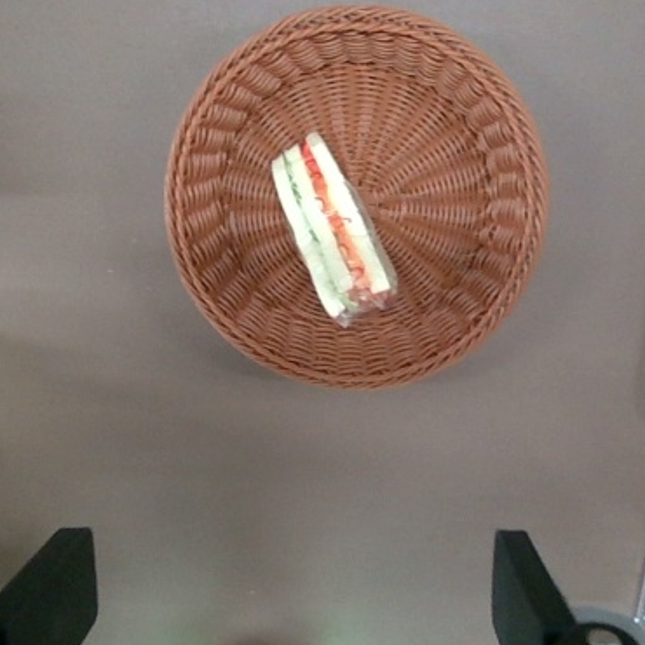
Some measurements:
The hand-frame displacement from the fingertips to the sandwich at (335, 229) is 0.4 centimeters to the right, 6.5 centimeters up and 33.8 centimeters forward.
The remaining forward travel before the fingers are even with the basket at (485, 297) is 39.4 centimeters.
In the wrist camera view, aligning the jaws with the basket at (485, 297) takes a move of 12.5 centimeters to the right and 0.8 centimeters up.
